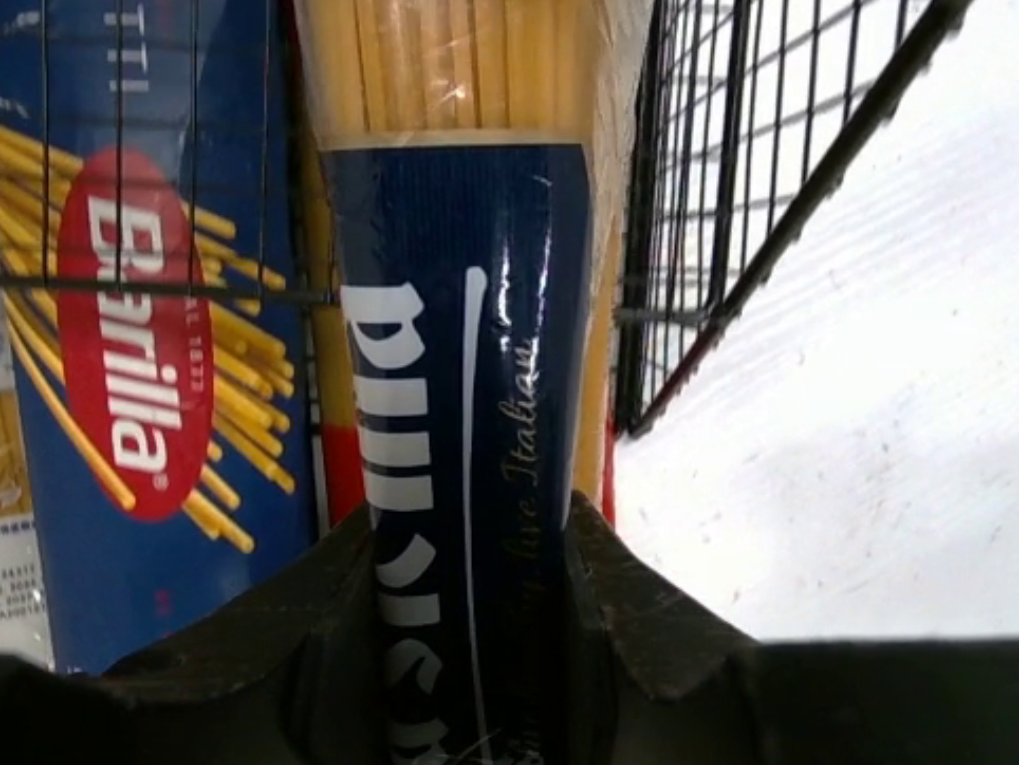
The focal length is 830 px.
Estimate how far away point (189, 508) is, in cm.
19.1
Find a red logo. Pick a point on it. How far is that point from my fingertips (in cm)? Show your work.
Where the fingertips would meet: pixel (478, 503), depth ≈ 14.9 cm
Red logo: pixel (136, 347), depth ≈ 18.4 cm
Ahead = object depth − fingertip depth = 18.4 − 14.9 = 3.5 cm
Right of the fingertips ≈ -7.8 cm
Down from the fingertips ≈ -3.1 cm
Distance = √(ahead² + right² + down²) = √(3.5² + (-7.8)² + (-3.1)²) = 9.1 cm
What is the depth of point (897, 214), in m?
0.243
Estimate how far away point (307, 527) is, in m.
0.210
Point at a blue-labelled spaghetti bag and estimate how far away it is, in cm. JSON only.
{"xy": [459, 237], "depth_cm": 9.9}
